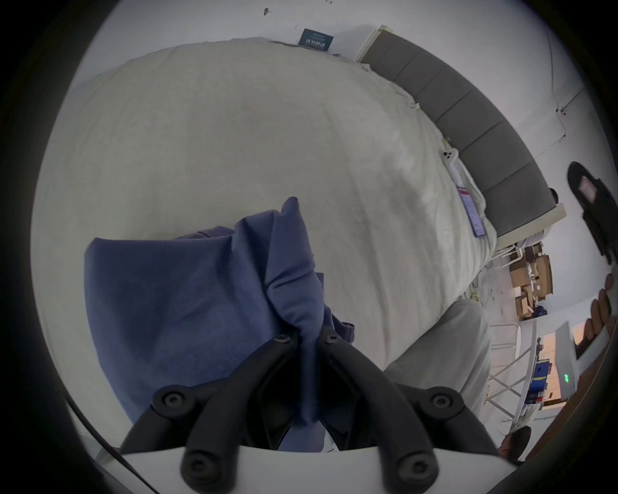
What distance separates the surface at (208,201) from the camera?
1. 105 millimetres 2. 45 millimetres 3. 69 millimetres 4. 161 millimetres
4
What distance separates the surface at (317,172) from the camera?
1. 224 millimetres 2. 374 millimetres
1
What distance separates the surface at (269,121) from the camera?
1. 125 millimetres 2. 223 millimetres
2
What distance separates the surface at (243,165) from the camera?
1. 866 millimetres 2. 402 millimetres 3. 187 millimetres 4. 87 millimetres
3
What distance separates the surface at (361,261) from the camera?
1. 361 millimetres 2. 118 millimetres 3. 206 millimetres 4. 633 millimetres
3
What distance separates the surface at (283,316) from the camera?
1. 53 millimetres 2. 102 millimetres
2
